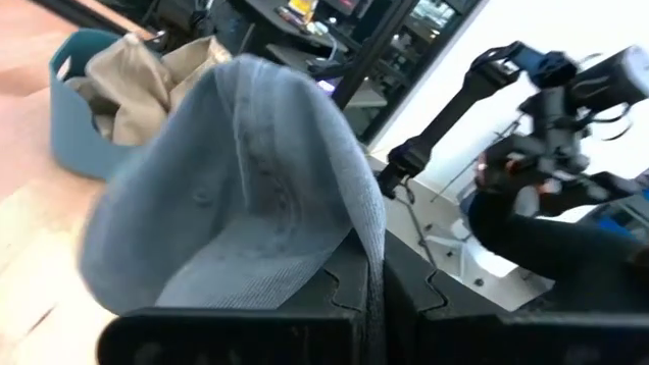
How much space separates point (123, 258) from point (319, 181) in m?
0.091

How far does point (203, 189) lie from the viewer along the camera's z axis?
13.3 centimetres

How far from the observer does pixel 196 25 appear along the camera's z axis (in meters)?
0.674

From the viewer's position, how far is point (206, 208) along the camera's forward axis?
13.3 cm

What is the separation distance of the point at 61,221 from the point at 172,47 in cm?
45.8

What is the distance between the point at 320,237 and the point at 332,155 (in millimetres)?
28

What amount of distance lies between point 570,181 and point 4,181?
67.1cm

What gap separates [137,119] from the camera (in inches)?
14.88

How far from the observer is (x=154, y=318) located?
3.4 centimetres

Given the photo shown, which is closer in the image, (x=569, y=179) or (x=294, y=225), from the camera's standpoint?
(x=294, y=225)

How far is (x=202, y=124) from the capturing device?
124 millimetres

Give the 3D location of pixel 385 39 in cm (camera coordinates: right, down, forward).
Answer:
(12.7, -30.1, 69.5)

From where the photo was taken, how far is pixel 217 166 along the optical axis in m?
0.129

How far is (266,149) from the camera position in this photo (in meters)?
0.110

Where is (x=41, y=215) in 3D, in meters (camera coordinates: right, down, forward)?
(-0.295, 0.035, 0.342)

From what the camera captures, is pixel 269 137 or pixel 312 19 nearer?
pixel 269 137

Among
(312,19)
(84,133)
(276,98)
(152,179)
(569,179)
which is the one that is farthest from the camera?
(312,19)

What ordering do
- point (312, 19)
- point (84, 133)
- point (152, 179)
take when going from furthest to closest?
point (312, 19), point (84, 133), point (152, 179)

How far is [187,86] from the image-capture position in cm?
44.1

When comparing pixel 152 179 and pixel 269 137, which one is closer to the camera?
pixel 269 137

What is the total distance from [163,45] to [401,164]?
620mm

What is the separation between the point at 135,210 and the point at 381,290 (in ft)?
0.350

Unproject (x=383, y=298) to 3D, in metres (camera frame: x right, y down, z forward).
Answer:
(0.013, 0.026, 0.073)
